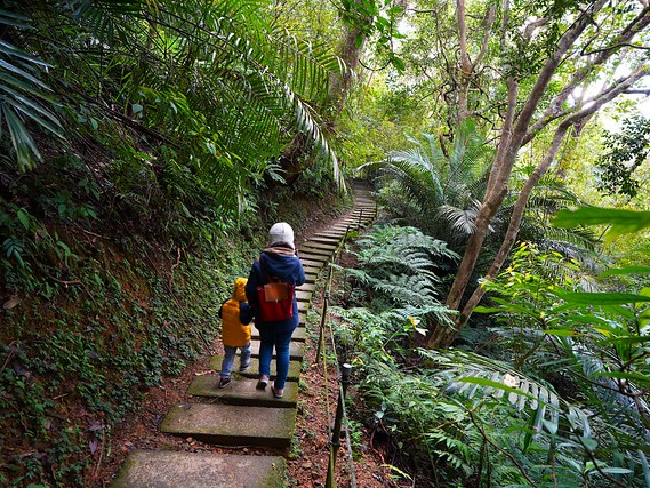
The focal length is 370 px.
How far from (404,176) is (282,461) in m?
6.97

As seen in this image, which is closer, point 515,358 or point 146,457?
point 146,457

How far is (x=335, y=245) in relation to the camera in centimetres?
772

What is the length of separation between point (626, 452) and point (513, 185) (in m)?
7.58

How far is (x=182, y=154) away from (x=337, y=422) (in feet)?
8.44

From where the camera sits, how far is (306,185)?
344 inches

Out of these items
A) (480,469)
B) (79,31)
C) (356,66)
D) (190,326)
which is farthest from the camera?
(356,66)

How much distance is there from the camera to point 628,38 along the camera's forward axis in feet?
14.7

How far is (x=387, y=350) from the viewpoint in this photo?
502 cm

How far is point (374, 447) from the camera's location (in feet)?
10.4

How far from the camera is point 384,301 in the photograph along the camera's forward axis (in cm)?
583

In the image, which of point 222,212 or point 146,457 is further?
point 222,212

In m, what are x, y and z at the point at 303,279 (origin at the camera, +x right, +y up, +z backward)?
(-0.17, -0.28, -2.92)

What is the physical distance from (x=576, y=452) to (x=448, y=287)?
5779mm

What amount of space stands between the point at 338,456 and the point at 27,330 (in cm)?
218

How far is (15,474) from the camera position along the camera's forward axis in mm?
1722

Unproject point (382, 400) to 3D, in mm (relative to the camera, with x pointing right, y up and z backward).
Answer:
(532, -1453, -3411)

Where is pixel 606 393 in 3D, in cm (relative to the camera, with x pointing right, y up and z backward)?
(176, -93, -227)

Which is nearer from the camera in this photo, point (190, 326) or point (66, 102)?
point (66, 102)

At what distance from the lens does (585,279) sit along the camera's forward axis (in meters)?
5.26

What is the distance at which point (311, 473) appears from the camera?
8.10 feet

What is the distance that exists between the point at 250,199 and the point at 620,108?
7123 millimetres

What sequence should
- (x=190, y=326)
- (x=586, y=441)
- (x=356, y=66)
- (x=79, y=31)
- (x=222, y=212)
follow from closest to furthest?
(x=586, y=441), (x=79, y=31), (x=190, y=326), (x=222, y=212), (x=356, y=66)
